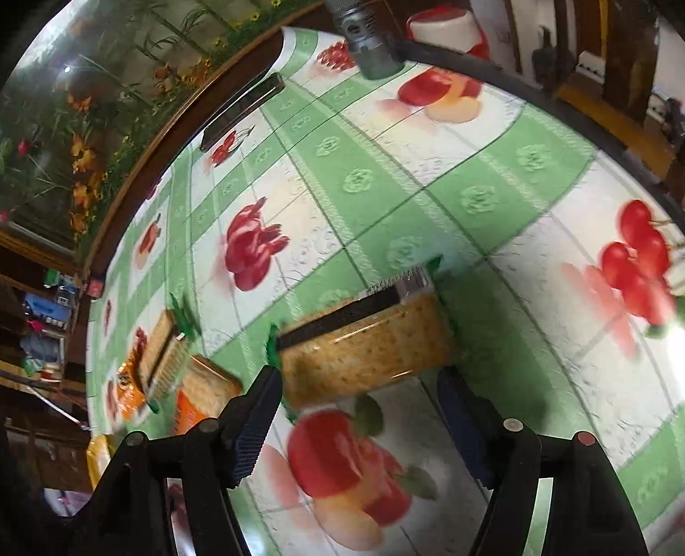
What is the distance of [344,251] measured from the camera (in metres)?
0.166

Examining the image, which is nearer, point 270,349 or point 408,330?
point 408,330

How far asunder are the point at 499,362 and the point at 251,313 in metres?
0.157

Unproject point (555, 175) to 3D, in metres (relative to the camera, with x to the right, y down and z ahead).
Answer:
(0.116, -0.060, 0.113)

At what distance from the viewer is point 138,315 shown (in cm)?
29.7

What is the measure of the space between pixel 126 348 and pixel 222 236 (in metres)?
0.251

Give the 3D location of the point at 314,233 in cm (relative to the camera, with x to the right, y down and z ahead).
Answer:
(-1.9, -3.0, 18.3)

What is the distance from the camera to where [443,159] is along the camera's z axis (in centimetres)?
15.5

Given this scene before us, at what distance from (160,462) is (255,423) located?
0.115 ft

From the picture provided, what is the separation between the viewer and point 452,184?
0.479 ft

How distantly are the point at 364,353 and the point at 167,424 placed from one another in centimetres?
22.6

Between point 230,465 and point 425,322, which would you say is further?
point 425,322

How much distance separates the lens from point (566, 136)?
0.338ft

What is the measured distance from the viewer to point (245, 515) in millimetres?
134

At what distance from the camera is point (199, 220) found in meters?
0.277

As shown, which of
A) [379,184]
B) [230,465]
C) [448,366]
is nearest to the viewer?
[230,465]

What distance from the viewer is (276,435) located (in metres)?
0.145

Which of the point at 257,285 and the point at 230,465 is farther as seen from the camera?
the point at 257,285

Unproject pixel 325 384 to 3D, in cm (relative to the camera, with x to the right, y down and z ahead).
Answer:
(-0.8, 4.9, 12.3)

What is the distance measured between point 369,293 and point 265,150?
21.5 centimetres

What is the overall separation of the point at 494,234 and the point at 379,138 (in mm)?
114

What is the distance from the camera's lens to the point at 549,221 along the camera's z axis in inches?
4.38

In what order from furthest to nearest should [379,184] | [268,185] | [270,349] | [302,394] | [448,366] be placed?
[268,185] → [379,184] → [270,349] → [302,394] → [448,366]
